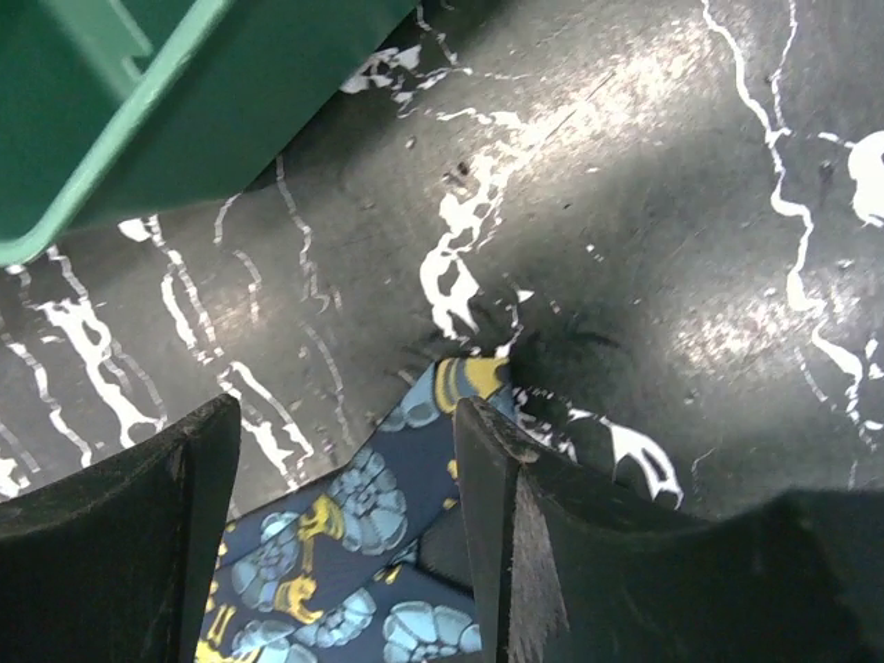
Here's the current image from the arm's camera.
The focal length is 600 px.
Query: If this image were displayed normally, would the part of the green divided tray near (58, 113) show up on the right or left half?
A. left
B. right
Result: A
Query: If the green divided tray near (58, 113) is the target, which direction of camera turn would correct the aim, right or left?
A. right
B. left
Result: B
